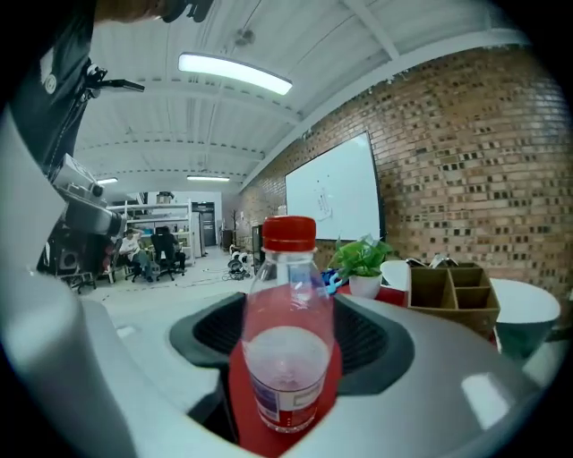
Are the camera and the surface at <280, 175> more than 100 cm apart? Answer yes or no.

yes

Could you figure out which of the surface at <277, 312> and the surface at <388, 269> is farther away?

the surface at <388, 269>

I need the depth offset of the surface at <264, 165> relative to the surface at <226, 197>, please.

about -156 cm

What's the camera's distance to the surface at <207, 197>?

about 460 cm

